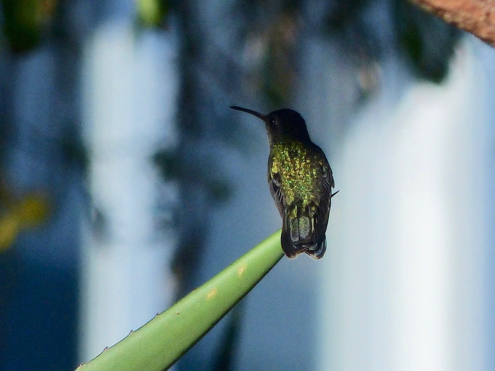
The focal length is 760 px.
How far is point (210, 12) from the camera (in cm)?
49.1
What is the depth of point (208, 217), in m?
0.501
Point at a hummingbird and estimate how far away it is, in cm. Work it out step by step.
Location: (297, 183)
Edges: (282, 109), (314, 259)
Span in pixels = √((314 − 282)² + (259 − 109)²) = 153 px
Physical span ≈ 7.3 cm
Distance from the camera = focal length × physical span ÷ span in pixels = 760 × 7.3 ÷ 153 = 36.3 cm
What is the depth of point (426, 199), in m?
0.536
